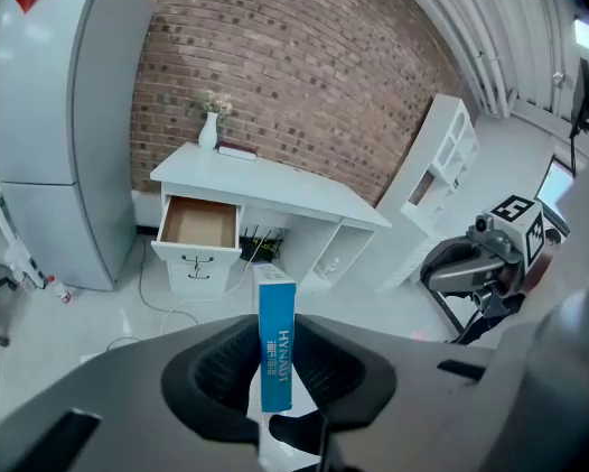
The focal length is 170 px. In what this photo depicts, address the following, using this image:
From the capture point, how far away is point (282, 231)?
1.595m

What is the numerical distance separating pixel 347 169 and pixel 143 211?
72.87 inches

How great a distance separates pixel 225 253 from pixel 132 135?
110.6cm

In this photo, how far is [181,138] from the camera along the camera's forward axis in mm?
913

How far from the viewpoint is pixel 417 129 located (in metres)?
1.560

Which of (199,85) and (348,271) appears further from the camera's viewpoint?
(348,271)

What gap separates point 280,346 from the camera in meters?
0.095

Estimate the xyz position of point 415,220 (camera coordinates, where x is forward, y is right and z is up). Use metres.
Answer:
(1.660, 1.311, 0.165)

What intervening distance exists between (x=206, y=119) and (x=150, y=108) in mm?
389

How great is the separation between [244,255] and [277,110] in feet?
3.862

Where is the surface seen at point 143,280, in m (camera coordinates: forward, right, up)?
(0.897, -1.029, -0.317)

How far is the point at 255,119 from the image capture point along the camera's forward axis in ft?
3.342

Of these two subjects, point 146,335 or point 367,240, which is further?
point 367,240

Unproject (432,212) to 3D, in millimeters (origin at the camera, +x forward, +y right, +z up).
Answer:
(2087, 1957, 324)

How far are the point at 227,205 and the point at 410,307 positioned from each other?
2.311 meters

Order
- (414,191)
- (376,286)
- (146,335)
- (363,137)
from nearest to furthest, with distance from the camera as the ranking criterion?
(146,335) → (363,137) → (376,286) → (414,191)

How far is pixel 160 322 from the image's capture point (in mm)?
772

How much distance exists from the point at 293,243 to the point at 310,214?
0.626 m

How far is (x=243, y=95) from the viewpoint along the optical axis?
0.892 meters

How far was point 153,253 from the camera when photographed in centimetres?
108.6

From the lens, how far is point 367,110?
1.258 metres

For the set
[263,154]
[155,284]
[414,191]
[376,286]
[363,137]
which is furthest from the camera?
[414,191]

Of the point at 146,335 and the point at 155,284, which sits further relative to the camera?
the point at 155,284
